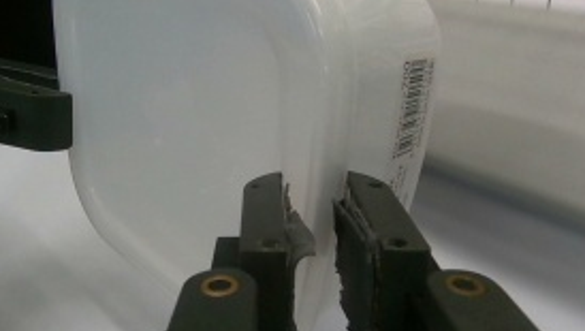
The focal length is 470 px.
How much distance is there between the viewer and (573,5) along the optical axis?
33.0 centimetres

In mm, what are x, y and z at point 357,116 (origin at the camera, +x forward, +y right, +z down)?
(110, 15, -11)

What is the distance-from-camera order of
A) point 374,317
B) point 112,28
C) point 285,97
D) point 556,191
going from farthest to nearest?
point 556,191, point 112,28, point 285,97, point 374,317

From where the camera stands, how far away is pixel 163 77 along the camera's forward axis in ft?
0.515

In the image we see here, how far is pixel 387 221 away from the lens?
0.274 ft

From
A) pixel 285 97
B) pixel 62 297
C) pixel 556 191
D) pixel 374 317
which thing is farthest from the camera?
pixel 62 297

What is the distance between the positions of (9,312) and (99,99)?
20.6cm

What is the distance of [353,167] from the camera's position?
0.116 meters

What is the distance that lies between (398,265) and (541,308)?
0.177 m

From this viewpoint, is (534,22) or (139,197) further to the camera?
(534,22)

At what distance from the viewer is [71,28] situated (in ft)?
0.561

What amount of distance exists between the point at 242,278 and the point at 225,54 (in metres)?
0.079

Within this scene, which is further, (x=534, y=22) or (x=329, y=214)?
(x=534, y=22)

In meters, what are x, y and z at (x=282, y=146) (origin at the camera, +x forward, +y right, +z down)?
(0.117, -0.003, -0.005)

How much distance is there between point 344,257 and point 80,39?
135 millimetres

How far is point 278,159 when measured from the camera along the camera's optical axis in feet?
0.396

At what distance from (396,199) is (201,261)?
96 millimetres

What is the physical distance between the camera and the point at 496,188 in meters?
0.254

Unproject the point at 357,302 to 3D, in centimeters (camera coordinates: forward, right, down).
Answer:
(8.3, 1.2, 2.4)

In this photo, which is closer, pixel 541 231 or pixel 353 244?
pixel 353 244

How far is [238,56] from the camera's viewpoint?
12.6cm

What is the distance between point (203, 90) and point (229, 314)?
96 millimetres

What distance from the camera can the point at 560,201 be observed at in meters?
0.234
